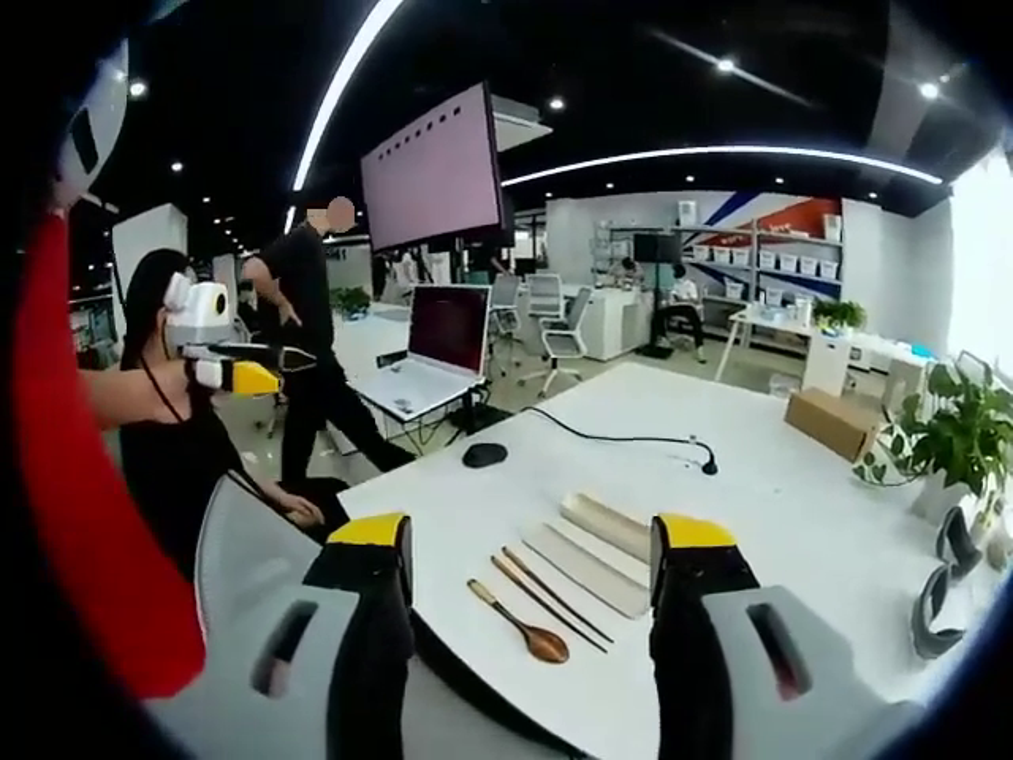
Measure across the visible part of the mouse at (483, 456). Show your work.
Actual span ~ 9.6 cm
Opposite edges: (462, 456), (505, 456)
Span in pixels = 505 - 462 = 43 px
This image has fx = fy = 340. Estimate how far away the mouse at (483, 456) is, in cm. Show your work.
Depth = focal length * actual span / span in pixels = 340 * 9.6 / 43 = 75.9 cm
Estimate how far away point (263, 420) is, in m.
2.53
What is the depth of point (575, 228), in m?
6.26
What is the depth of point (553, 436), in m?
0.83
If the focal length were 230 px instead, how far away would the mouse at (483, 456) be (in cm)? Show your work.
Depth = focal length * actual span / span in pixels = 230 * 9.6 / 43 = 51.3 cm
